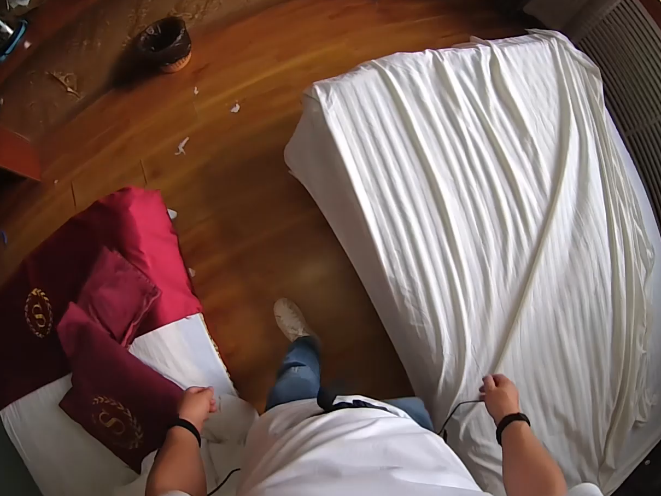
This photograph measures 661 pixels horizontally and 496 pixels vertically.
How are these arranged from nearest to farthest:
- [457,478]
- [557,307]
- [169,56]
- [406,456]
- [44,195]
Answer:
[457,478] < [406,456] < [557,307] < [169,56] < [44,195]

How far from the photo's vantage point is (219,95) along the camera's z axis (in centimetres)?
144.0

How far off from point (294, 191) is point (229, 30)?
0.992 m

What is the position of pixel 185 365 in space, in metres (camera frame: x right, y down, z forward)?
(-0.467, 0.370, 0.957)

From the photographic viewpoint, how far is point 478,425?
0.877 metres

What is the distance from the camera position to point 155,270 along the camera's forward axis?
998mm

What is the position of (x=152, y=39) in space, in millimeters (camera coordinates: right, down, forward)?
(-876, -1024, 1242)

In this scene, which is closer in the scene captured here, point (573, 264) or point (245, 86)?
point (573, 264)

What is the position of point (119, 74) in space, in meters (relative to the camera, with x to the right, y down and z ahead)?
(-1.126, -0.931, 1.357)

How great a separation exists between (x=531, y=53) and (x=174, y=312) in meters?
1.621

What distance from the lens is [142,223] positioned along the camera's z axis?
102.3 centimetres

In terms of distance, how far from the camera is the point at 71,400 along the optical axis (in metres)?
0.800

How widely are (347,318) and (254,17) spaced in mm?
1598

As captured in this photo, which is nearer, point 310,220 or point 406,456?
point 406,456

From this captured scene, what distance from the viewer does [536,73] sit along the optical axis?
3.236ft

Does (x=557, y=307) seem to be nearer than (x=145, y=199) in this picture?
Yes

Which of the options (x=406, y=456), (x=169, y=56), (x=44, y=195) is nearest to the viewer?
(x=406, y=456)

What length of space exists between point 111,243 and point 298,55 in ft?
3.856

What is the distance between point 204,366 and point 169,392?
0.682ft

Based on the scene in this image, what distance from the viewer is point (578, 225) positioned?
0.920m

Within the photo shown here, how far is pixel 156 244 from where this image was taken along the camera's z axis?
3.411 ft

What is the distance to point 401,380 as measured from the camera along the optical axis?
1.133 metres

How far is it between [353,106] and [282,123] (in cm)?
57.8
